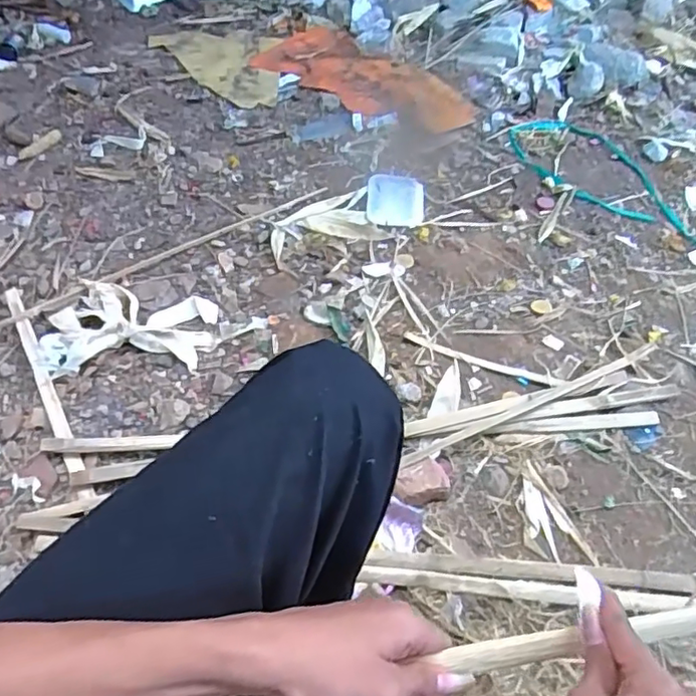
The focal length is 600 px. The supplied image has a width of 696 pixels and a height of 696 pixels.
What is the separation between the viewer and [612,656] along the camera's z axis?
36.7 centimetres

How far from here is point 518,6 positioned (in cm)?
169.5

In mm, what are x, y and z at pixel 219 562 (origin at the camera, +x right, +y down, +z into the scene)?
(-76, 127, 355)

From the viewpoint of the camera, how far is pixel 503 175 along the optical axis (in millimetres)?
1384

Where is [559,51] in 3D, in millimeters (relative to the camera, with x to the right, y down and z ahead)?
(574, -804, 1637)

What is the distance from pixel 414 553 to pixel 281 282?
23.18 inches

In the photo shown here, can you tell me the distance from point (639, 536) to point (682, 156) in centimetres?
94.1

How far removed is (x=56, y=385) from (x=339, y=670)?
0.88 meters

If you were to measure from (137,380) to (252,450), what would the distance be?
0.76 metres

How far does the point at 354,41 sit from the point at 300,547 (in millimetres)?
1673

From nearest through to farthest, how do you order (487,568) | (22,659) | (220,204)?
(22,659)
(487,568)
(220,204)

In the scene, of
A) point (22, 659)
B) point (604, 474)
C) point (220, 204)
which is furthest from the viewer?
point (220, 204)

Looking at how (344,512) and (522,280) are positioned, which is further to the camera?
(522,280)

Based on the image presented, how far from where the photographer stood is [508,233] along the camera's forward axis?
126.4cm

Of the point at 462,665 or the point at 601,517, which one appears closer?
the point at 462,665

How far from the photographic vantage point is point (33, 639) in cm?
32.8

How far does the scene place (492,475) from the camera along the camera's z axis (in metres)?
0.94

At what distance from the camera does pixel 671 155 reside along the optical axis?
1393mm

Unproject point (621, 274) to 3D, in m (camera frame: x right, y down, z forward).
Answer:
(0.539, -0.145, 1.193)

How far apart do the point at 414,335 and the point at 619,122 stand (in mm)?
837

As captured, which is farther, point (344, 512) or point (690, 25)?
point (690, 25)

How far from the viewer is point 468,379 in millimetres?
1048

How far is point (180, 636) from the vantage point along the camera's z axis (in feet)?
1.09
